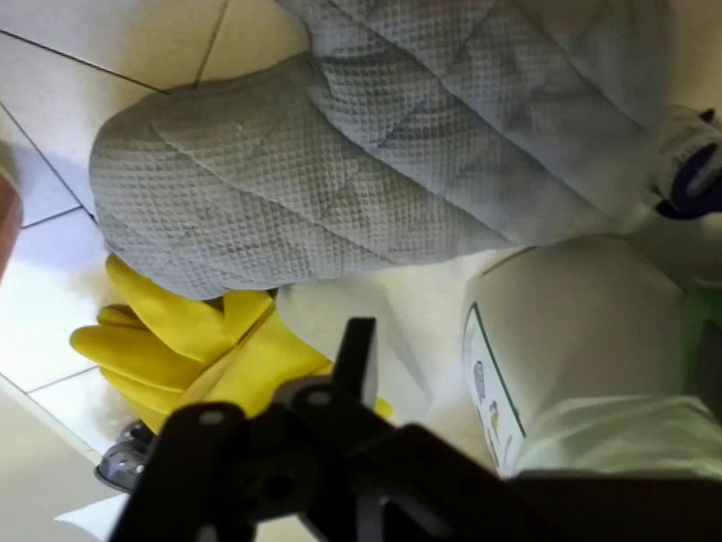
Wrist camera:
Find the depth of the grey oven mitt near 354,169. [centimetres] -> 32.0 centimetres
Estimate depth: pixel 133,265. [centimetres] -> 32.9 centimetres
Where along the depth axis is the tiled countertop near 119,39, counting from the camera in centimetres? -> 29.0 centimetres
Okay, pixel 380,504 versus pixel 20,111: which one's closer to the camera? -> Pixel 380,504
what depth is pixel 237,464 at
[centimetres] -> 10.6 centimetres
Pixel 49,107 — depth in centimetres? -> 30.4 centimetres
